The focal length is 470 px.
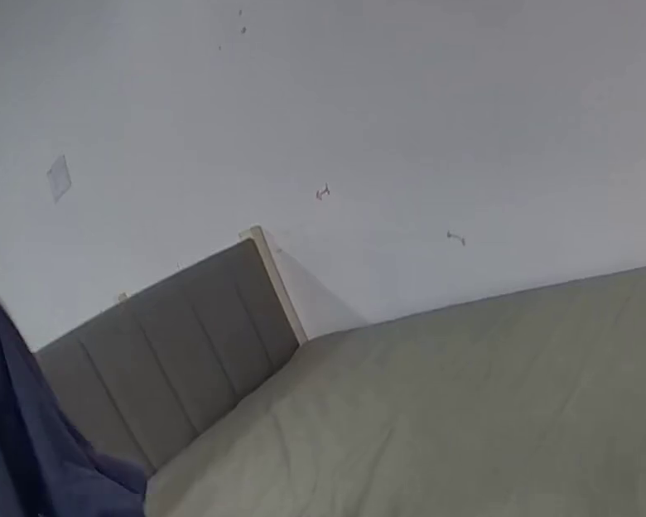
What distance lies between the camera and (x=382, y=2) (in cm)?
109.6

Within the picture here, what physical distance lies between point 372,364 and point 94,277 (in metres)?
1.610

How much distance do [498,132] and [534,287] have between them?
39.3 centimetres

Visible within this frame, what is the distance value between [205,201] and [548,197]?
1083 mm

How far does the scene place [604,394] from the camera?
510mm

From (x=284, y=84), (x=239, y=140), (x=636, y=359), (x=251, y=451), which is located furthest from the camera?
(x=239, y=140)

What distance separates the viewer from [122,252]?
192.4 centimetres

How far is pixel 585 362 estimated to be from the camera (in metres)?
0.613

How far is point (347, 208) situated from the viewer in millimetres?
1306

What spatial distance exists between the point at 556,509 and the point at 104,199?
1.972 meters

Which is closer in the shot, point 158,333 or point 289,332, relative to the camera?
point 158,333

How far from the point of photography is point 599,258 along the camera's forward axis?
0.963 metres

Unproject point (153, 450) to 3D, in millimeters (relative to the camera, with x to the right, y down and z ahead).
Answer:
(-408, 399, 992)

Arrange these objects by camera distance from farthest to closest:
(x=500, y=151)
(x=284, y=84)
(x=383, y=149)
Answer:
(x=284, y=84) → (x=383, y=149) → (x=500, y=151)

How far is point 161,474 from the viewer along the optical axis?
3.105 feet

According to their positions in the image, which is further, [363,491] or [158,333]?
[158,333]

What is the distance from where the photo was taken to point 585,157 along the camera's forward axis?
927mm

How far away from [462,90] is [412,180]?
0.257m

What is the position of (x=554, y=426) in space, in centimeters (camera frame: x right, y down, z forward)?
(27.8, 20.7, 50.3)

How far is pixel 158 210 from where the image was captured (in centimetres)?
173.1

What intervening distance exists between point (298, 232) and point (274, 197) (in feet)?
0.422

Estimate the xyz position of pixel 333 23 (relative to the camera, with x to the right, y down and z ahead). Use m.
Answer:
(-0.014, -0.616, 1.184)

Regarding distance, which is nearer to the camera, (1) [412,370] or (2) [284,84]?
(1) [412,370]
